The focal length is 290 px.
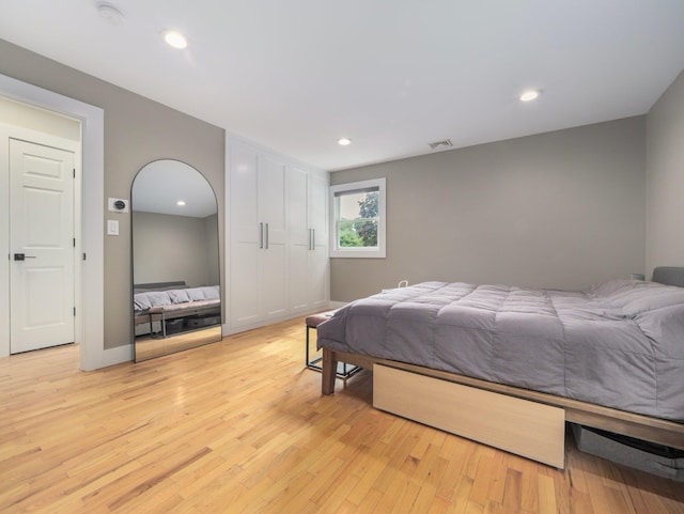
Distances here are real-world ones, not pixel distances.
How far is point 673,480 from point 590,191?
2910 millimetres

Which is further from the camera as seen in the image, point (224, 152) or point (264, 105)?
point (224, 152)

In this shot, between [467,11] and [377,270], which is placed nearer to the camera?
[467,11]

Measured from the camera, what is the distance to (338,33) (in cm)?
192

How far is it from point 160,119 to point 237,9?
1.66m

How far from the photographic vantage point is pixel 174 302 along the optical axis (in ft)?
10.0

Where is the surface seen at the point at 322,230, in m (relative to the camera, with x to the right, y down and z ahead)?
(-0.34, -0.46, 5.04)

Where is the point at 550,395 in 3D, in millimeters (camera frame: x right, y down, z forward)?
(981, 652, 1364)

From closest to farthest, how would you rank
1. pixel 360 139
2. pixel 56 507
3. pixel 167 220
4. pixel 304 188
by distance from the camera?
1. pixel 56 507
2. pixel 167 220
3. pixel 360 139
4. pixel 304 188

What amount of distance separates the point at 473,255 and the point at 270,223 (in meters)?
2.81

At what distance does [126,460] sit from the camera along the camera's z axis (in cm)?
140

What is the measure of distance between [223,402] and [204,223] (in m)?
2.09

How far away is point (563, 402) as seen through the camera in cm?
133

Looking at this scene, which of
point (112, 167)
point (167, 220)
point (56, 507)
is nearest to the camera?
point (56, 507)

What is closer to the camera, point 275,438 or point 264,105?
point 275,438

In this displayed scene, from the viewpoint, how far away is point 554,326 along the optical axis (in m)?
1.40

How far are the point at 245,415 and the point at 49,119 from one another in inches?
142

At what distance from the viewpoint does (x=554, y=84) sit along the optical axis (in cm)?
247

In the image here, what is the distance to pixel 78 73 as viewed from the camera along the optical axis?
2367 mm

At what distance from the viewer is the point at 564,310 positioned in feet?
5.48

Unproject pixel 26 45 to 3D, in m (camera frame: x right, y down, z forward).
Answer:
(-2.25, -1.51, 2.07)

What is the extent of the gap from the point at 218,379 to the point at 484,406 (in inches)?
74.7

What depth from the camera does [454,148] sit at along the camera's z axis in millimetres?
3961
